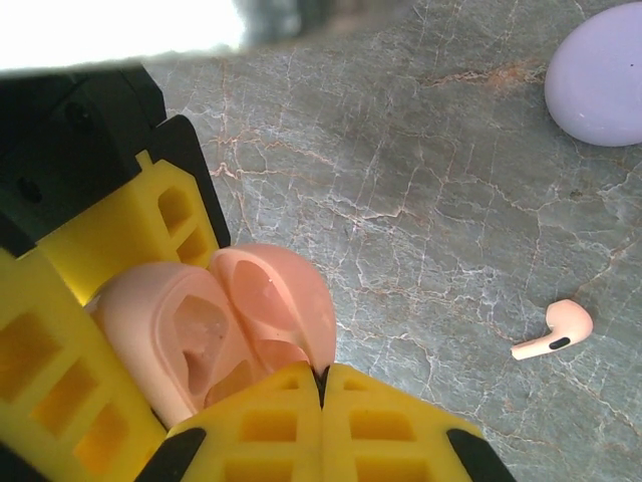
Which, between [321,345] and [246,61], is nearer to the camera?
[321,345]

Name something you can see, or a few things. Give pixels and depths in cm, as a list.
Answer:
- closed lilac case (599, 85): 13.8 cm

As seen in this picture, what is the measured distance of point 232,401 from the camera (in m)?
0.073

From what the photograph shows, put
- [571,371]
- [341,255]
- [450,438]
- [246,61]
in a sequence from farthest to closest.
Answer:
[246,61] > [341,255] > [571,371] > [450,438]

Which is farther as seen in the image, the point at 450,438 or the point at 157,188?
the point at 157,188

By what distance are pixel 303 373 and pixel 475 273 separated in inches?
4.50

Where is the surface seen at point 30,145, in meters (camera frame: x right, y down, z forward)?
(-0.053, -0.017, 0.069)

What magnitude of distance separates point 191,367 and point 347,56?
0.170 meters

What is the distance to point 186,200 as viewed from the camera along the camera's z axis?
91mm

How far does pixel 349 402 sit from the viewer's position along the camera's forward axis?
72 mm

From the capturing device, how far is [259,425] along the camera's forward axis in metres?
0.071

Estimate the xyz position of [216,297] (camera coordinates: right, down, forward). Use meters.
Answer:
(-0.023, 0.013, 0.082)

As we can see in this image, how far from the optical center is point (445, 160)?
0.177 m

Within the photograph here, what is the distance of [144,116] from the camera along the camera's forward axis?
8.0cm

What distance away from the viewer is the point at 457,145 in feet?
0.576

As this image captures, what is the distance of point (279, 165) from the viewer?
0.211 m

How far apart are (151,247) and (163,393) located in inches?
1.14

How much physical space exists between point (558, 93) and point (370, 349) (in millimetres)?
135
